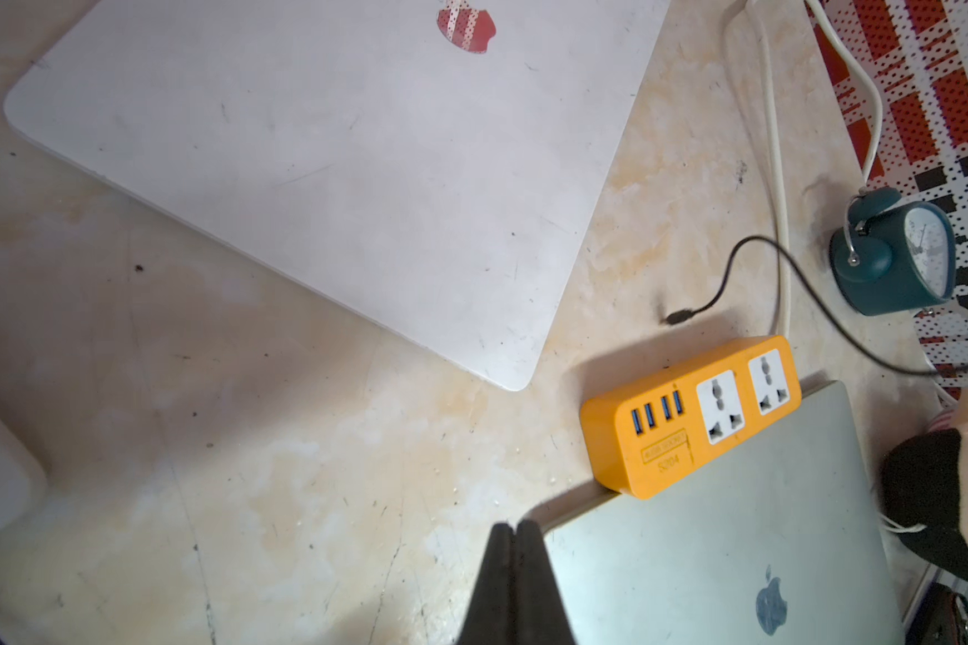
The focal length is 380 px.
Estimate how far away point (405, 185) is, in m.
0.17
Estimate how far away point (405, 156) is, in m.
0.18
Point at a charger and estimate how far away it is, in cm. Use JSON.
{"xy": [668, 422], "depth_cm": 20.3}
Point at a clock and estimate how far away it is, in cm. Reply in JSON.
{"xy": [893, 246], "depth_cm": 30.6}
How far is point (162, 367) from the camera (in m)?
0.14
